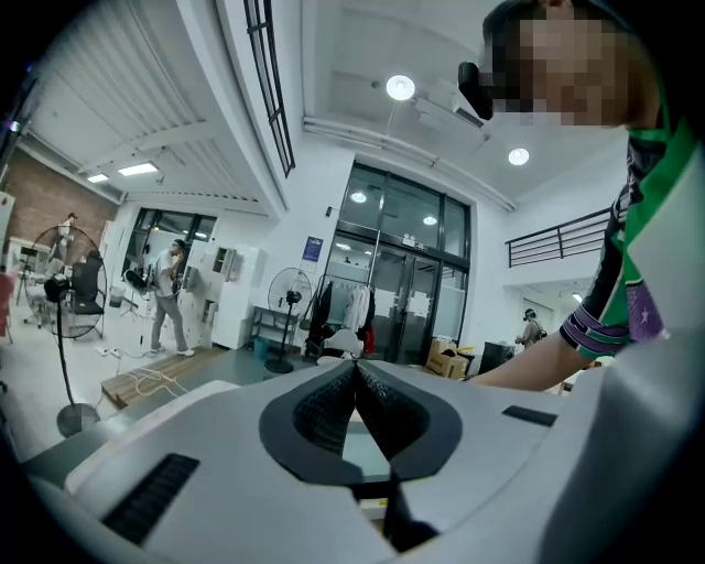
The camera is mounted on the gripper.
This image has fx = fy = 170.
Along the camera's viewing axis, pixel (268, 217) is 3.13 metres out.
The camera is separated from pixel (503, 231) by 4.37 metres.
From where the picture was taken, pixel (436, 195) is about 4.47 metres away.
From where the picture was taken, pixel (499, 299) is about 4.05 metres away.
In this photo, of pixel (501, 320) and pixel (205, 351), the one closer to the camera is pixel (205, 351).
The estimated depth of pixel (231, 348) from the camera is 2.37 metres.
The actual distance between pixel (499, 299) and pixel (268, 217) is close to 6.47 metres.
